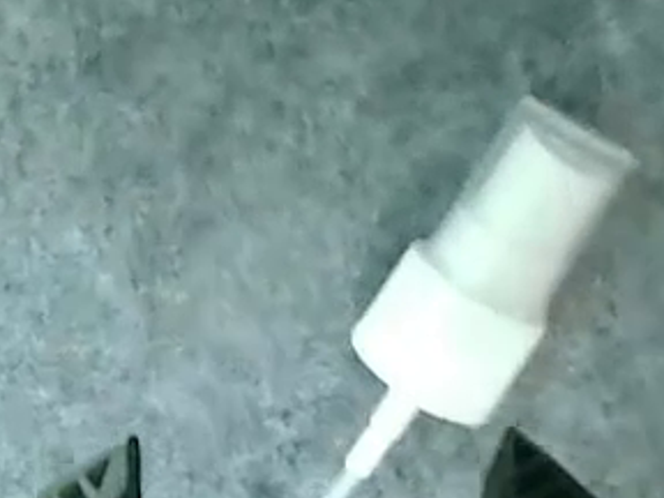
The camera is separated from the point at (566, 213) by 15.4 cm.
The camera's distance to the point at (589, 180) comes out to 15.5 cm.
The point at (568, 296) lies at roughly 16.2 cm from the camera.
Relative to the camera, the point at (323, 356) sits at a depth of 16.3 cm.
The segment joining the point at (395, 372) and the point at (453, 17) has a length of 5.1 cm.
